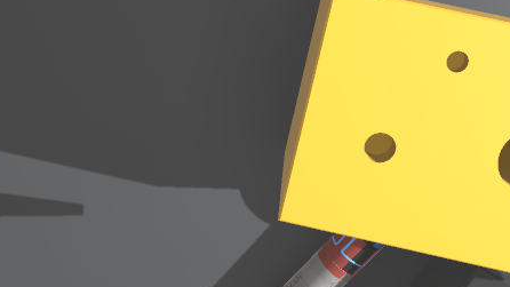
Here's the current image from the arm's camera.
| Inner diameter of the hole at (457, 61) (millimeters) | 5 millimetres |
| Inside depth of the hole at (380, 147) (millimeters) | 6 millimetres |
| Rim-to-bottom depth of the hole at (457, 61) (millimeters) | 3 millimetres |
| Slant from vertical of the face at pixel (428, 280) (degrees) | 0° |
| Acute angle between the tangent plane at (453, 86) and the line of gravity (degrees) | 90° |
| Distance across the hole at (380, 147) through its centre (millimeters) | 7 millimetres |
